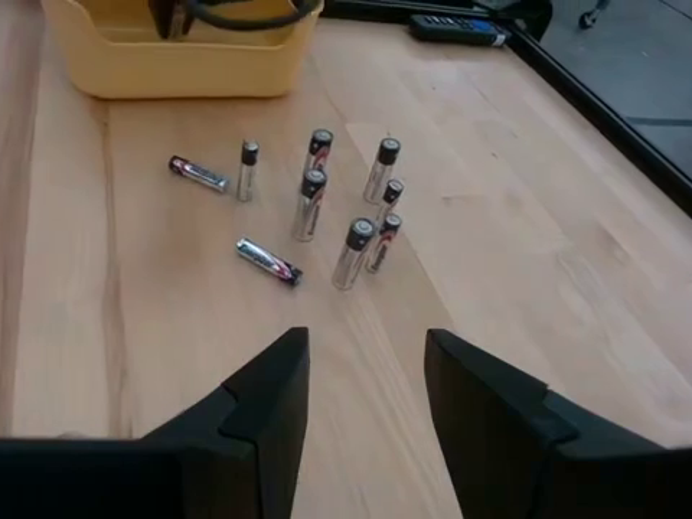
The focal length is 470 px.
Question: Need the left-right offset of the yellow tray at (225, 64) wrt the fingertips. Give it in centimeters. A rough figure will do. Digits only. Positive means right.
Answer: -9

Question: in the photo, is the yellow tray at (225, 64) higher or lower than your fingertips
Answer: higher

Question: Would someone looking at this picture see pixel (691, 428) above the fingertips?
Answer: no

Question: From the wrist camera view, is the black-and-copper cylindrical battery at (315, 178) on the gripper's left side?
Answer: yes

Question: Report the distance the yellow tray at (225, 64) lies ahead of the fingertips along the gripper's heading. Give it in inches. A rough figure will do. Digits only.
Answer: 11

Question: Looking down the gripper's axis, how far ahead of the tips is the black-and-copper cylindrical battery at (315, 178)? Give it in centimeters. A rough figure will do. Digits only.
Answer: 17

